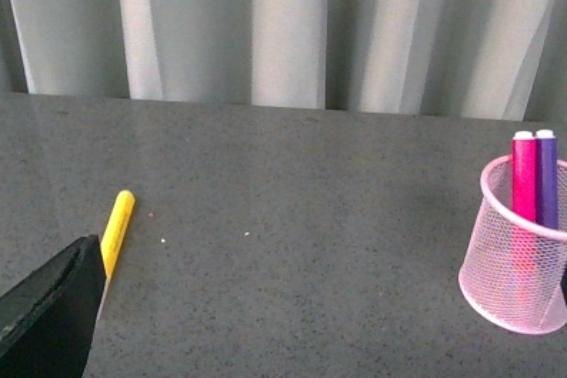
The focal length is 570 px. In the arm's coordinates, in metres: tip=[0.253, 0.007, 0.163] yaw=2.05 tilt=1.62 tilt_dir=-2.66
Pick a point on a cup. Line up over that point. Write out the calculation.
Cup: pixel (529, 267)
Spot straight below the gripper: below the image
Offset right in the image: about 0.162 m
Offset up in the image: about 0.209 m
Image right, in the arm's axes = (cos(yaw), sin(yaw)) = (cos(2.05), sin(2.05)) = (-0.461, 0.887)
Image up, in the arm's axes = (-sin(yaw), cos(yaw)) = (-0.887, -0.461)
Move = offset right * image right + offset up * image up = 0.162 * (-0.461, 0.887) + 0.209 * (-0.887, -0.461) = (-0.260, 0.047) m
Goal = tip + move = (0.253, 0.007) + (-0.260, 0.047) = (-0.007, 0.054) m
Distance to move = sqrt((-0.260)^2 + 0.047^2) = 0.264 m
Already lined up (within 0.02 m)? 0.264 >= 0.02, so no
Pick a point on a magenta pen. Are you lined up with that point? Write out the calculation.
Magenta pen: pixel (522, 176)
Spot straight below the gripper: below the image
Offset right in the image: about 0.161 m
Offset up in the image: about 0.247 m
Image right, in the arm's axes = (cos(yaw), sin(yaw)) = (cos(2.05), sin(2.05)) = (-0.461, 0.887)
Image up, in the arm's axes = (-sin(yaw), cos(yaw)) = (-0.887, -0.461)
Move = offset right * image right + offset up * image up = 0.161 * (-0.461, 0.887) + 0.247 * (-0.887, -0.461) = (-0.293, 0.029) m
Goal = tip + move = (0.253, 0.007) + (-0.293, 0.029) = (-0.040, 0.036) m
Distance to move = sqrt((-0.293)^2 + 0.029^2) = 0.294 m
Lined up (within 0.02 m)? 0.294 >= 0.02, so no
